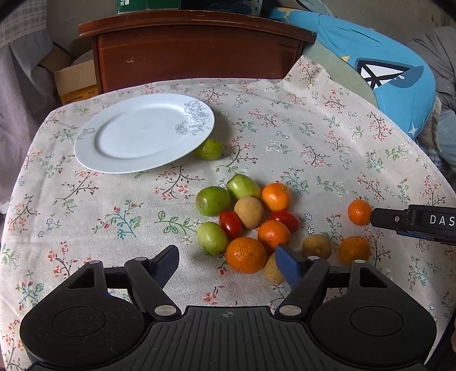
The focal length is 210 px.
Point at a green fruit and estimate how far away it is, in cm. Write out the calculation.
Position in the image: (213, 200)
Edges: (196, 206), (229, 195)
Apparent size = sqrt((229 - 196)**2 + (206 - 195)**2) = 35 px
Actual size ~ 3.4 cm
Distance from the camera = focal length * actual size / apparent size = 210 * 3.4 / 35 = 20.4 cm
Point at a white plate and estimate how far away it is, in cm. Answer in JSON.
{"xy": [146, 131], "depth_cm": 27.9}
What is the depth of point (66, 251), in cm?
15.9
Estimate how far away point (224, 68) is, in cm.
40.1
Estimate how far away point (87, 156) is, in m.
0.22
